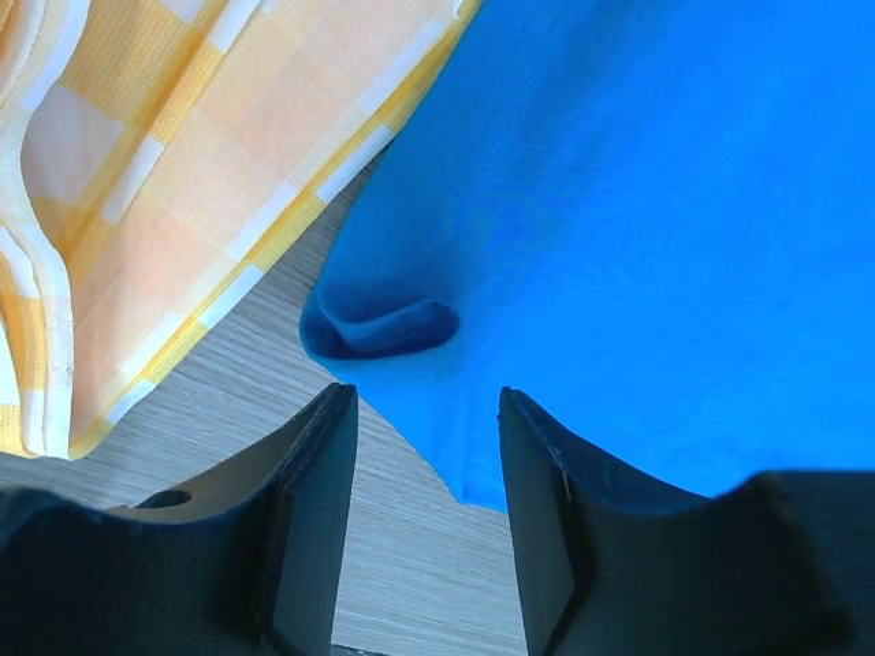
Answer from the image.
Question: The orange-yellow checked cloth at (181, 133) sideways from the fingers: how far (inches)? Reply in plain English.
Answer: Should be 2.2 inches to the left.

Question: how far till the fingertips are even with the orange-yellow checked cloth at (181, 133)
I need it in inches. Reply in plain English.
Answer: 1.4 inches from the fingertips.

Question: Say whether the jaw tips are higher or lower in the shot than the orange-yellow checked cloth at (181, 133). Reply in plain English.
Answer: The jaw tips are lower in the shot.

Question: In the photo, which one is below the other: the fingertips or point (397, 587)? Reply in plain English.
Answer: Point (397, 587) appears below the fingertips in the photo.

